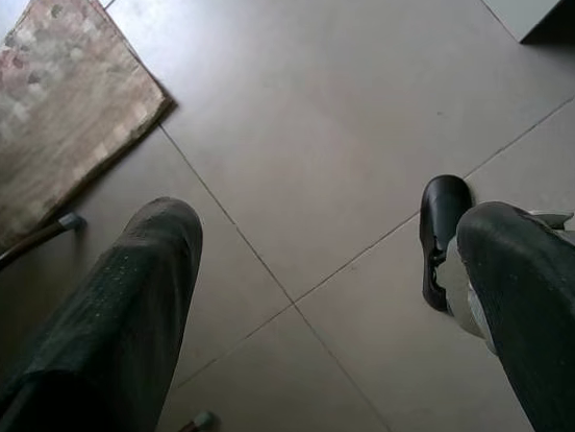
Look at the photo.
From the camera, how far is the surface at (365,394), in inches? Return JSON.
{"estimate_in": 27.1}
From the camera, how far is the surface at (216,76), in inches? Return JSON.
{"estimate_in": 27.1}
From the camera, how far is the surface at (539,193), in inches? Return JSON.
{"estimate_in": 23.3}
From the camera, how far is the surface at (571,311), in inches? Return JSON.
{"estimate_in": 2.4}
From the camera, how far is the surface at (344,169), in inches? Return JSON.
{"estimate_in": 25.9}
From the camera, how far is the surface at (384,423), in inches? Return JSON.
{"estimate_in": 27.0}
